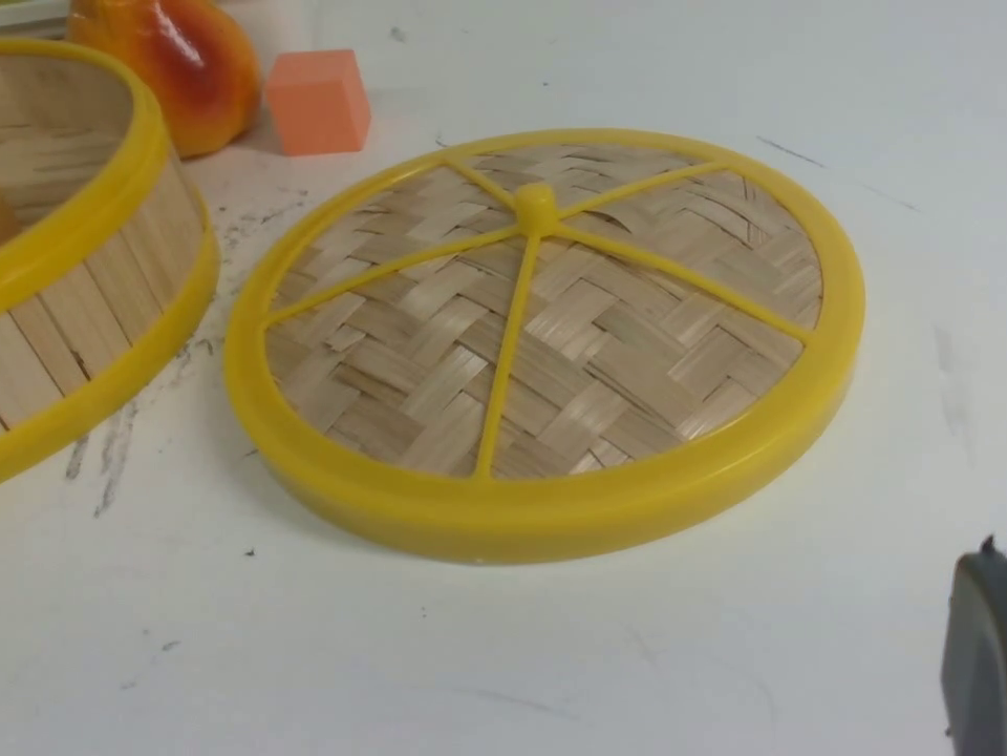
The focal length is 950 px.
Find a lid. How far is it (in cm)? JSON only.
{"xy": [548, 327], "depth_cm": 30.0}
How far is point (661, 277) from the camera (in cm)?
31.6
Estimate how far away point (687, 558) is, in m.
0.273
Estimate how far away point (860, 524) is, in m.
0.278
